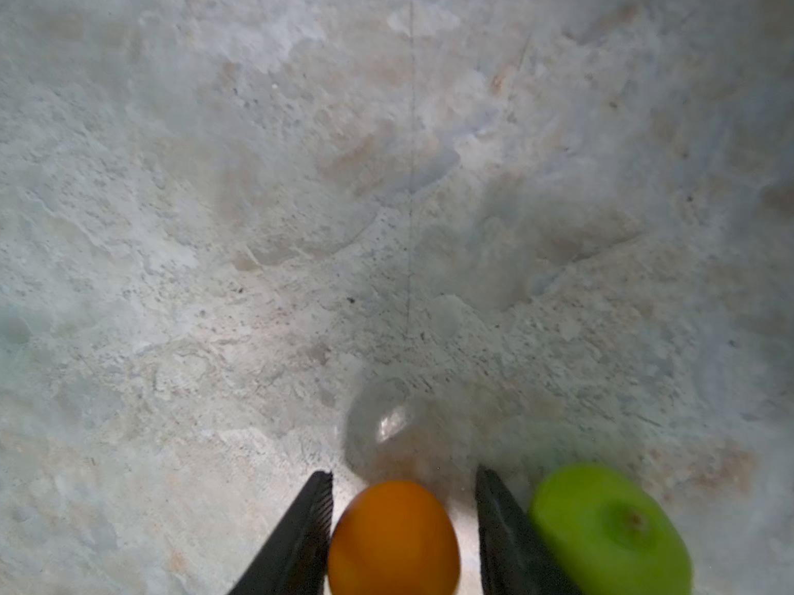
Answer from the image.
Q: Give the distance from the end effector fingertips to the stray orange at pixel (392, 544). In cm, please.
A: 1.3 centimeters.
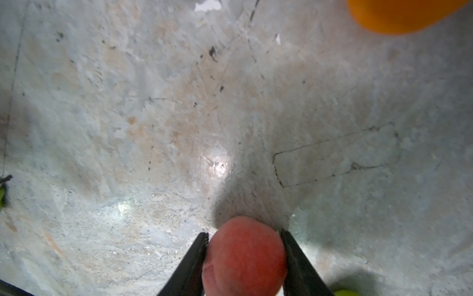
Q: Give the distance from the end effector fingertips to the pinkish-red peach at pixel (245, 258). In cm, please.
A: 2.2 centimeters.
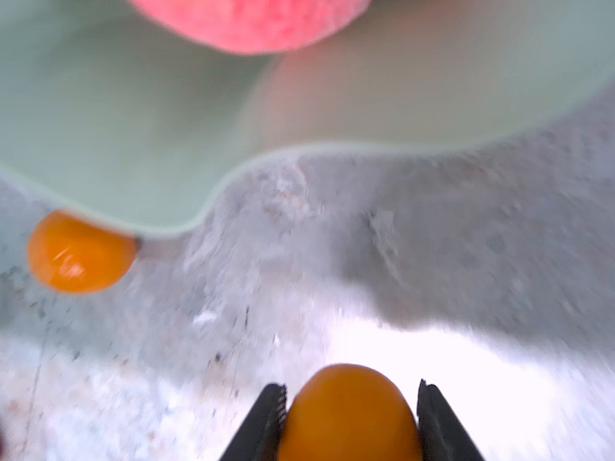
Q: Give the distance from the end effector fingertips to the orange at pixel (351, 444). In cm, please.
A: 1.9 centimeters.
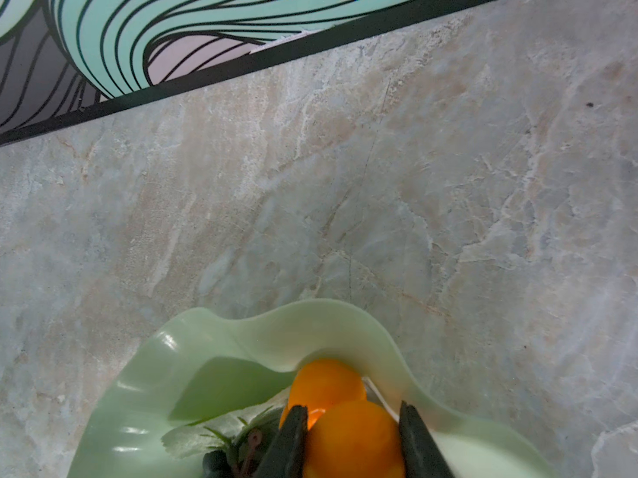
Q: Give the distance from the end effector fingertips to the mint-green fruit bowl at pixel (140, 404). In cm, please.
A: 11.5 centimeters.
